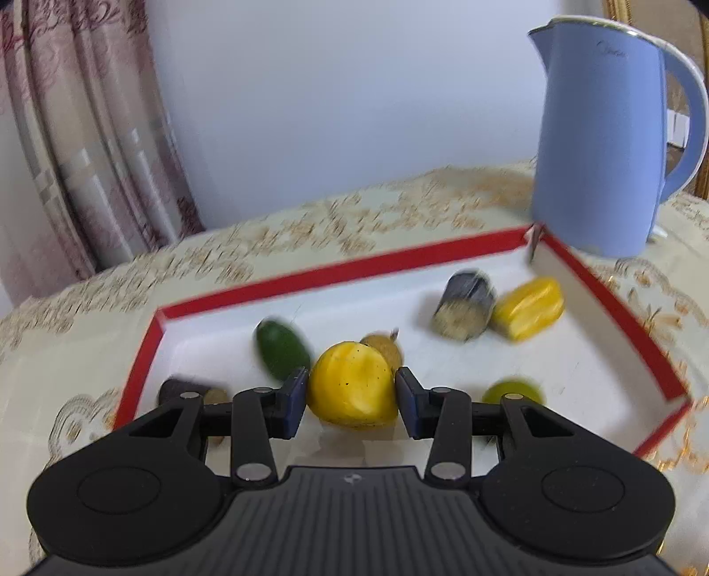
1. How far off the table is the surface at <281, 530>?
It's 0.107 m up.
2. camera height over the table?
The camera is at 0.163 m.
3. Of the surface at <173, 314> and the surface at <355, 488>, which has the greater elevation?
The surface at <355, 488> is higher.
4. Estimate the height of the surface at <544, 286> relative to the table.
Its height is 0.031 m.
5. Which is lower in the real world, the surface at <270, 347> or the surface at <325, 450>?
The surface at <325, 450> is lower.
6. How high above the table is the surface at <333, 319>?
It's 0.000 m up.
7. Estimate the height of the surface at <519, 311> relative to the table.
Its height is 0.024 m.
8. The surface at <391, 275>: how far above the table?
Its height is 0.018 m.
